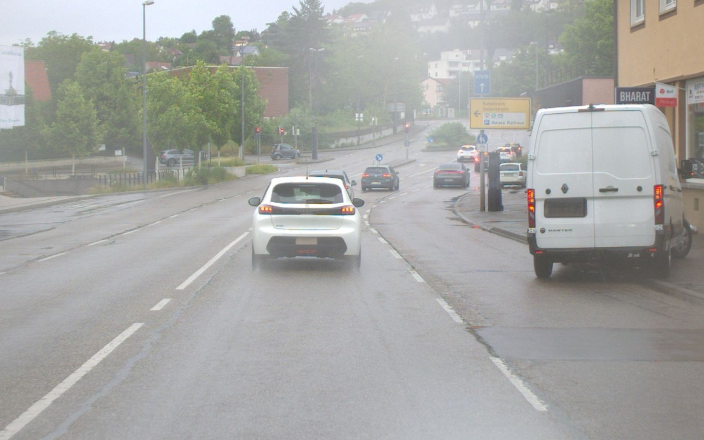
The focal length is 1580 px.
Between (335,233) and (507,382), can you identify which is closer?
(507,382)

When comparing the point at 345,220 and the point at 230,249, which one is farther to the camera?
the point at 230,249

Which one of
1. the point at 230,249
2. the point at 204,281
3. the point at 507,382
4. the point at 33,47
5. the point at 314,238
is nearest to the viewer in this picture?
the point at 507,382

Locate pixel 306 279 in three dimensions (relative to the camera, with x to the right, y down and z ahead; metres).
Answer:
(-0.62, 0.80, 21.41)

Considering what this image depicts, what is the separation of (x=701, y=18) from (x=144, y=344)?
2375 cm

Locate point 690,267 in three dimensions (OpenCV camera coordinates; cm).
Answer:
(521, 72, 2434)

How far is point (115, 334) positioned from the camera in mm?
14611

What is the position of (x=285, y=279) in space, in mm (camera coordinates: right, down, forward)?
(-895, 797, 21200)

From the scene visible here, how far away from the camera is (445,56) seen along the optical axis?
2325 inches

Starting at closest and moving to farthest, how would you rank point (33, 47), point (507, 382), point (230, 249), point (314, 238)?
point (507, 382) → point (314, 238) → point (230, 249) → point (33, 47)

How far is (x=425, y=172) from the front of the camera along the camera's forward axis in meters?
59.3

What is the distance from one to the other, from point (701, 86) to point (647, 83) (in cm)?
546

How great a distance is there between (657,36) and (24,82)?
151 ft

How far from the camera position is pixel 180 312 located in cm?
1669

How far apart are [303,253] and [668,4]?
1714cm

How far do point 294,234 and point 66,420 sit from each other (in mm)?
13805

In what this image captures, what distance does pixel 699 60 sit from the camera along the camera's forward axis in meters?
34.8

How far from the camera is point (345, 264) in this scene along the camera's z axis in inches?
918

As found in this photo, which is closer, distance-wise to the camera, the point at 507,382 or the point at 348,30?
the point at 507,382

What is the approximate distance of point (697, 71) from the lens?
3481 cm

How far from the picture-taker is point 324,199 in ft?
77.0

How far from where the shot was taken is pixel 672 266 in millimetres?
22371

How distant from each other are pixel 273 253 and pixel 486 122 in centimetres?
3646
